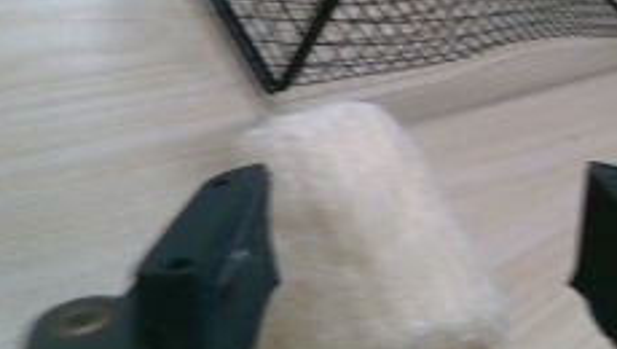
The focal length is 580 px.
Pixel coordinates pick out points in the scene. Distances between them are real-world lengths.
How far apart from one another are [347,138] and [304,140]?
1.2 centimetres

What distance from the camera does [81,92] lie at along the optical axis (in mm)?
206

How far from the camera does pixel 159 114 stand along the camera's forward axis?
8.42 inches

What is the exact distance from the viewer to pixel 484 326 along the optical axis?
0.450 feet

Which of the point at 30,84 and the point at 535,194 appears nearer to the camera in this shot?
the point at 30,84

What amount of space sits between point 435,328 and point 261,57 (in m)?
0.15

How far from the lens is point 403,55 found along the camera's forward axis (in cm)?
29.4

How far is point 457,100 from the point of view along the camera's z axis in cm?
29.1

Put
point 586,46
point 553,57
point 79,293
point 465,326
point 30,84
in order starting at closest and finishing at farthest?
point 465,326 < point 79,293 < point 30,84 < point 553,57 < point 586,46

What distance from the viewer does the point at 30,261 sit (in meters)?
0.17

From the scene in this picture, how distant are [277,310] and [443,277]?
4.2 centimetres

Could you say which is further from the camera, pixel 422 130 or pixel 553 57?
pixel 553 57

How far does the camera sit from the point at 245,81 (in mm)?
239

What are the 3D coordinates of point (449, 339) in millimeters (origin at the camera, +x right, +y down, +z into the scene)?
(33, 38, 132)

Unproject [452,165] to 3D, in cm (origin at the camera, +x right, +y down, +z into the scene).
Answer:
(6.6, -0.4, 26.2)

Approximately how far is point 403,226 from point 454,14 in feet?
0.76

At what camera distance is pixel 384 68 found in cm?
28.1

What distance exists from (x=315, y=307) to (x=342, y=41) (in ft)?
0.56

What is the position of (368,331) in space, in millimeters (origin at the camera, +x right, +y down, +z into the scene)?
(14, 35, 129)

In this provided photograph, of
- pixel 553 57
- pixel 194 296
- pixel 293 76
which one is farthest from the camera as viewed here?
pixel 553 57

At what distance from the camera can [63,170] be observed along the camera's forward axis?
0.615 ft

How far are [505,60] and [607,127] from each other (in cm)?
7.7
